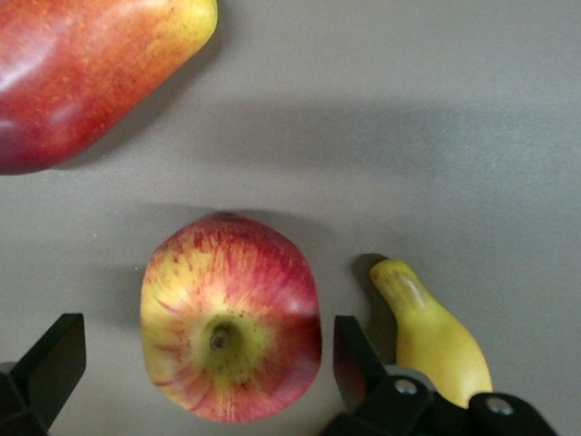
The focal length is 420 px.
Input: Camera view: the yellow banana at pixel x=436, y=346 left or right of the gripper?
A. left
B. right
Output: B. right
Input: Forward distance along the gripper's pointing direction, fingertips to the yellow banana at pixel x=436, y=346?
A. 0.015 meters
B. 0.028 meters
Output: A. 0.015 meters
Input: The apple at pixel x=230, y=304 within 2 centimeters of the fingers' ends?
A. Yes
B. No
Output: B. No
